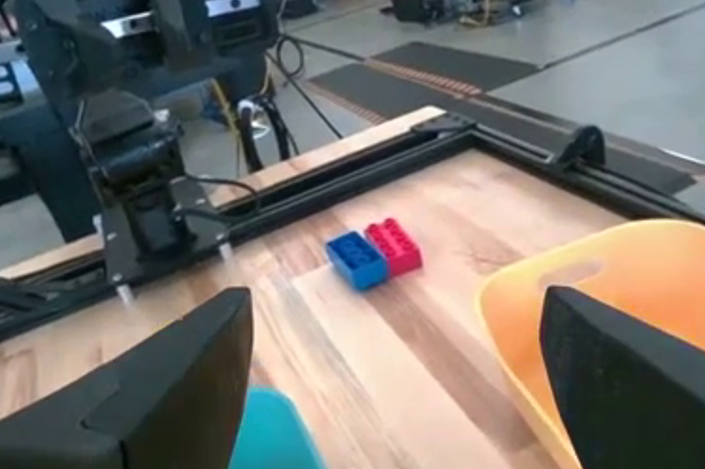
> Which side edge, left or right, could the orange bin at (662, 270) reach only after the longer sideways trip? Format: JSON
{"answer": "left"}
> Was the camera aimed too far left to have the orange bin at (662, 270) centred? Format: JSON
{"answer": "yes"}
